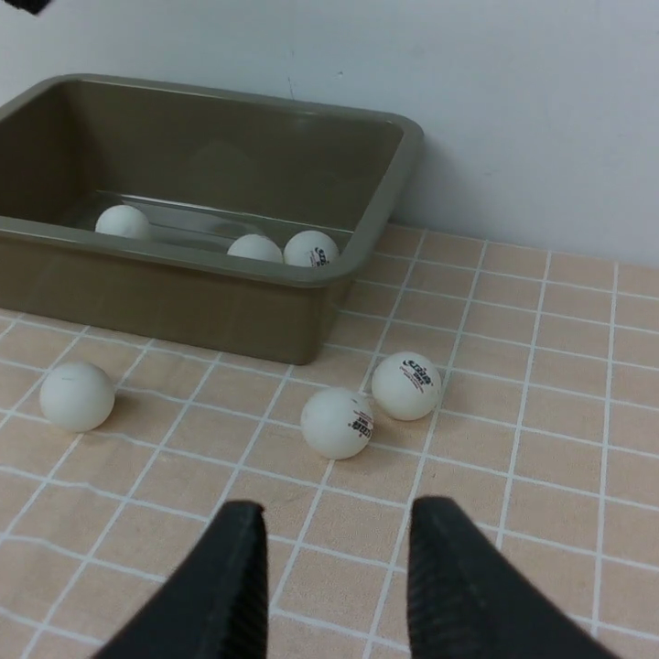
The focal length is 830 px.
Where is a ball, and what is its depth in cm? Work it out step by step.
Pixel: (78, 390)
Opposite edges: (44, 380), (109, 412)
Size in pixels = √((109 - 44)² + (412 - 380)²) = 72 px
Real size ≈ 4.0 cm
Distance from the camera = focal length · real size / size in pixels = 830 · 4.0 / 72 = 46.1 cm
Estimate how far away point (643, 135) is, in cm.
56.9
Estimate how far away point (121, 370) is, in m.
0.526
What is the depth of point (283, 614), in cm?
38.8
